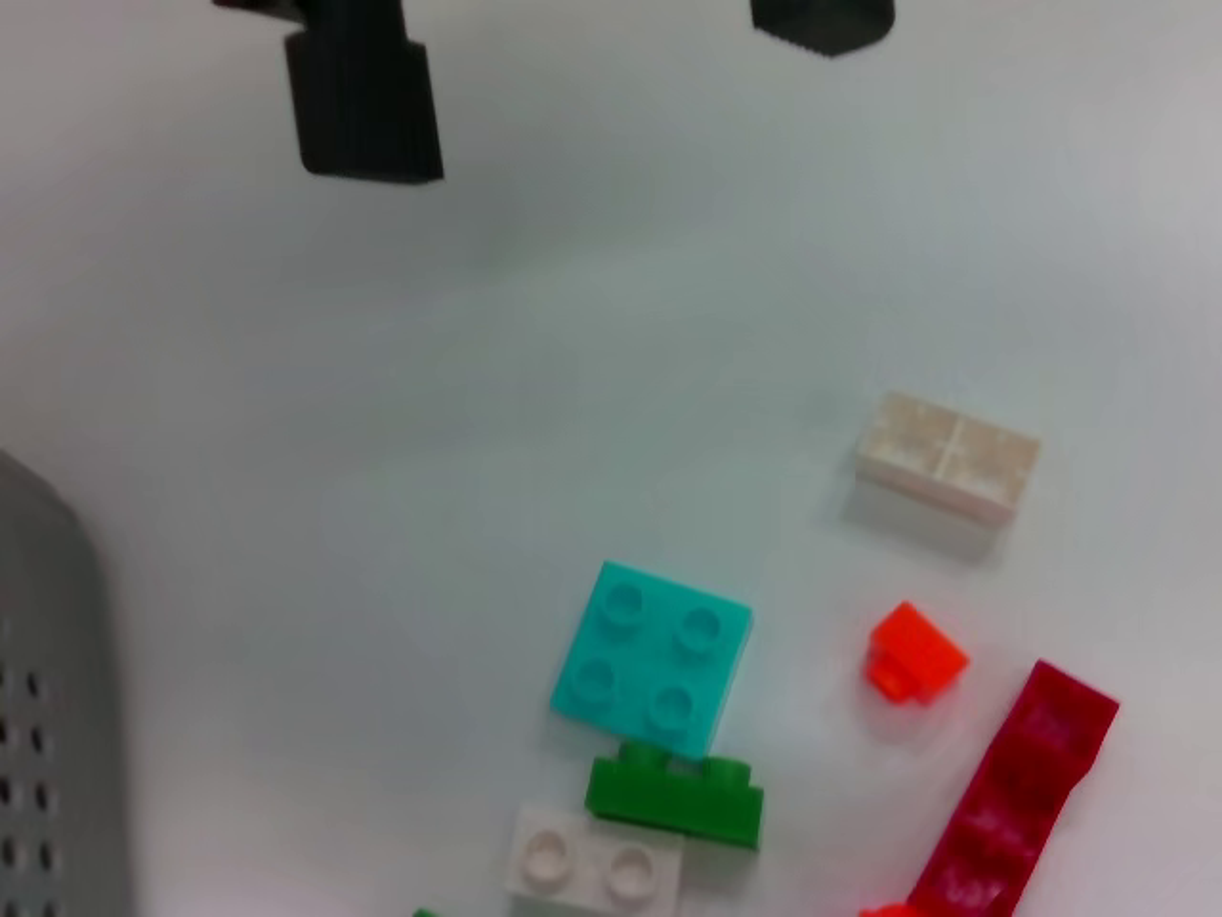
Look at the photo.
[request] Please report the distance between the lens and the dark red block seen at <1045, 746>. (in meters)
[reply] 0.202
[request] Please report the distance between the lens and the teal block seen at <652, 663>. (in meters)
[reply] 0.219
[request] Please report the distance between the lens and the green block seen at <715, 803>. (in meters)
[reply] 0.204
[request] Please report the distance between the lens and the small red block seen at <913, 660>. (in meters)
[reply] 0.207
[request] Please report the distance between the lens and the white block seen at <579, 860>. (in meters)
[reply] 0.208
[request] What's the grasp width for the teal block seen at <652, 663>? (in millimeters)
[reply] 30
